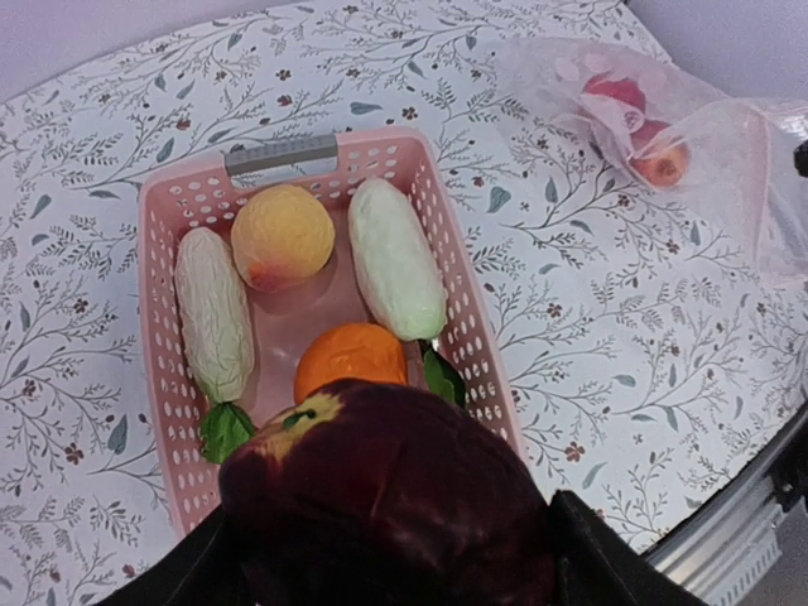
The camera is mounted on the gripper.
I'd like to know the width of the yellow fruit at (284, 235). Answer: Close to 74 millimetres.
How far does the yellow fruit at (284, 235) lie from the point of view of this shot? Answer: Around 273 millimetres.
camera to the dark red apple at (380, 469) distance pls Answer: Depth: 71 millimetres.
